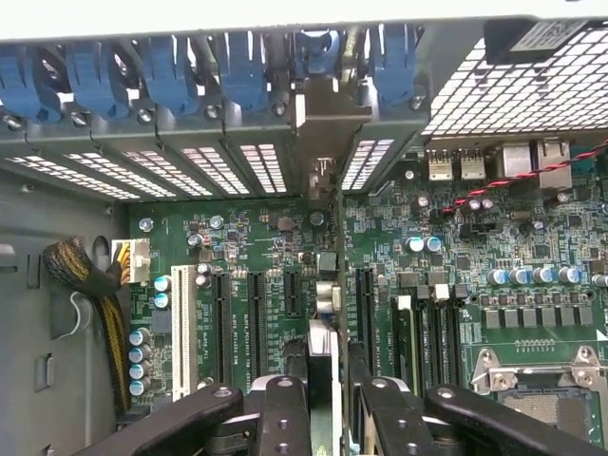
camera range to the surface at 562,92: 142 mm
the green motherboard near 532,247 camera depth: 215 mm
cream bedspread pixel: can't see any cream bedspread
